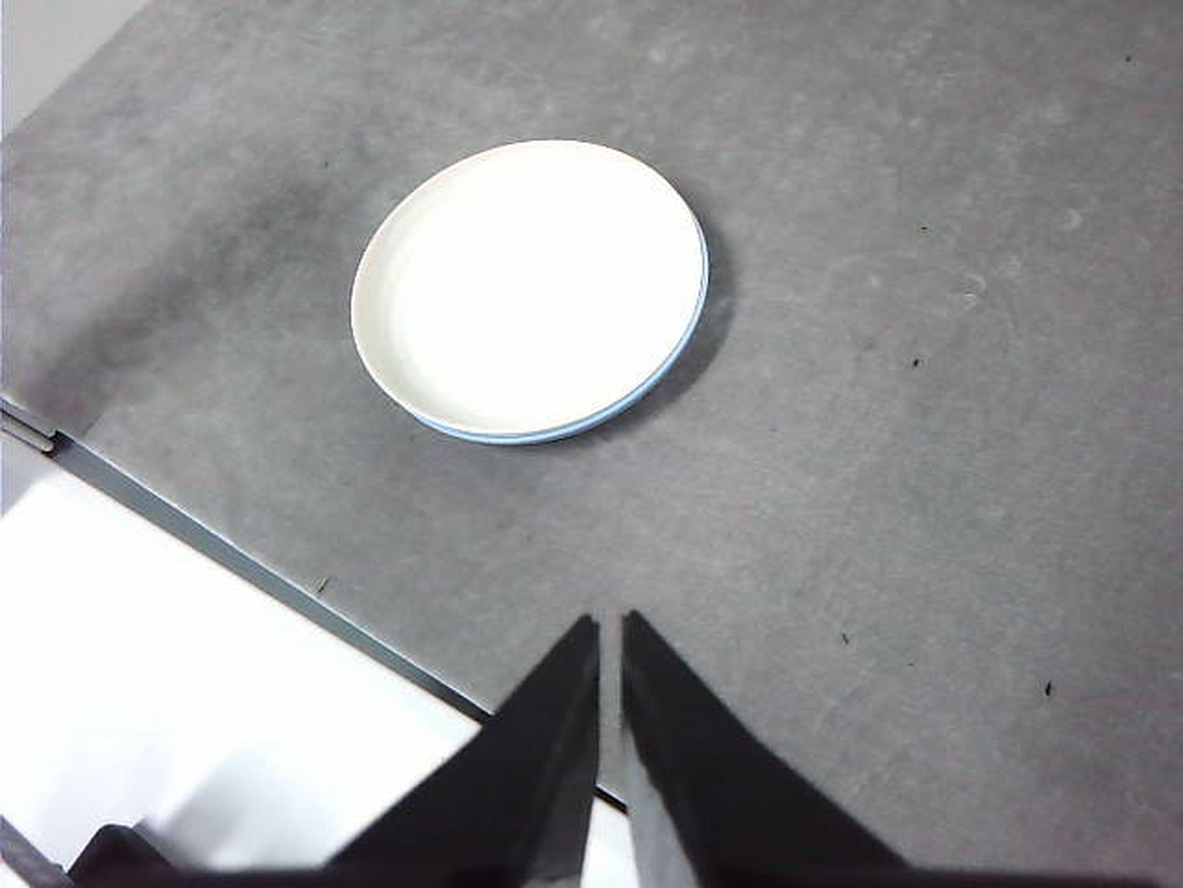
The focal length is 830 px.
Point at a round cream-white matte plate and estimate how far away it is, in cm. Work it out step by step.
Position in the image: (531, 287)
Edge pixels: (411, 409), (651, 169)
Span in pixels = sqrt((651 - 411)^2 + (409 - 169)^2) = 339 px
True span ≈ 19.5 cm
Distance = focal length * true span / span in pixels = 830 * 19.5 / 339 = 47.7 cm
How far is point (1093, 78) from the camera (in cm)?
48.1
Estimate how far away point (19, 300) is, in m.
0.607
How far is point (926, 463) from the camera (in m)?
0.401
